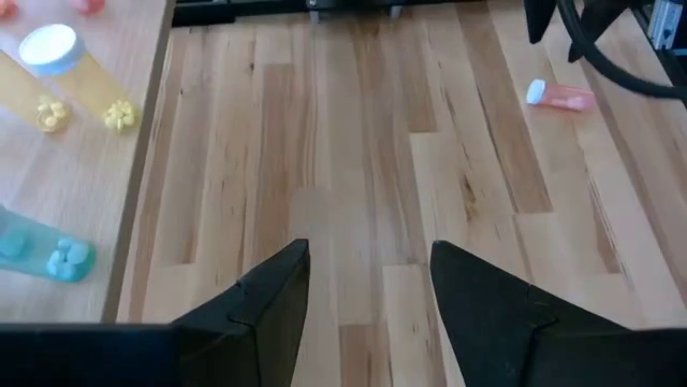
As the camera sees it, on which side, right or left, is the pink bottle located at column 550, row 95 free to be touched without a sideways swipe also catching the white cap located at column 50, row 48?
=> right
Turned upside down by a half turn, would the image show the white cap located at column 50, row 48 in its right half?
=> yes
Someone says the pink bottle located at column 550, row 95 is nearer to the camera than the white cap located at column 50, row 48. Are they right?
=> no
